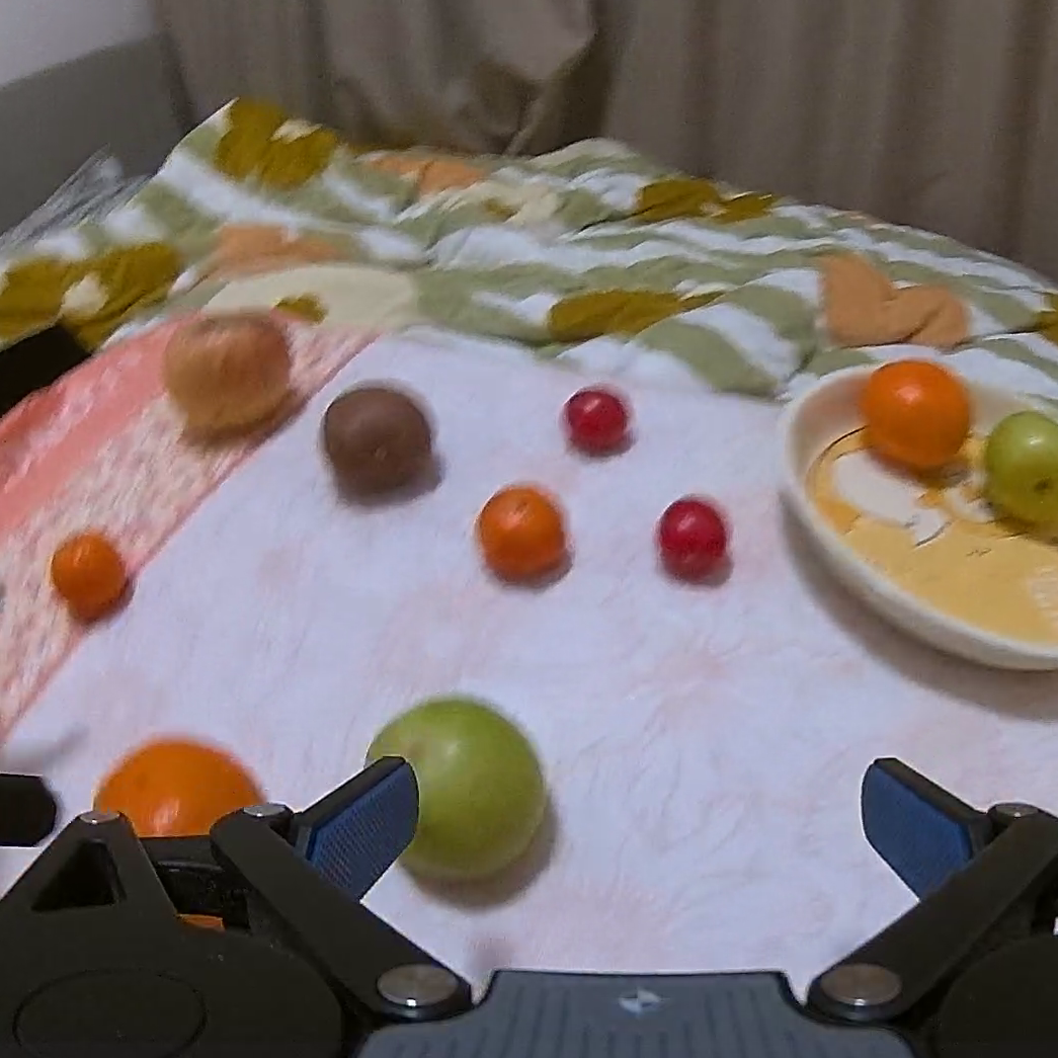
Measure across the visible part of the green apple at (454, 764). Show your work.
Real size ~ 5.1 cm
Edges: (432, 699), (491, 874)
Size in pixels = sqrt((491 - 432)**2 + (874 - 699)**2) = 185 px
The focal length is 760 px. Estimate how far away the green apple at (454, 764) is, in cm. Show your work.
Depth = focal length * real size / size in pixels = 760 * 5.1 / 185 = 21.0 cm
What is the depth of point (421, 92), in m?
1.212
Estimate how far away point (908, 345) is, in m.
0.853
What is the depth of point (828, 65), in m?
1.113
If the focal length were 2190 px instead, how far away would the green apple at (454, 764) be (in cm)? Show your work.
Depth = focal length * real size / size in pixels = 2190 * 5.1 / 185 = 60.4 cm
